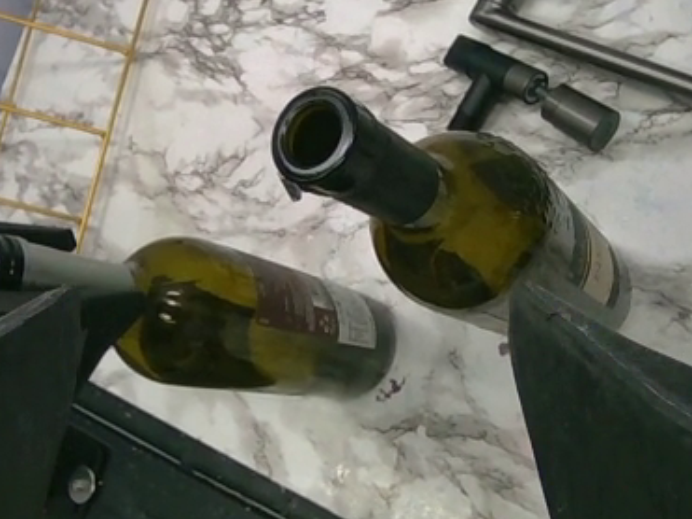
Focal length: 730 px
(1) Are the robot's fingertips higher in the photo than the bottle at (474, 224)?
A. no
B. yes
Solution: A. no
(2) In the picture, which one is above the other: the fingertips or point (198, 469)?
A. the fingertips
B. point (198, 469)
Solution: A. the fingertips
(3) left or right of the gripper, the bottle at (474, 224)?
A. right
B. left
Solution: A. right
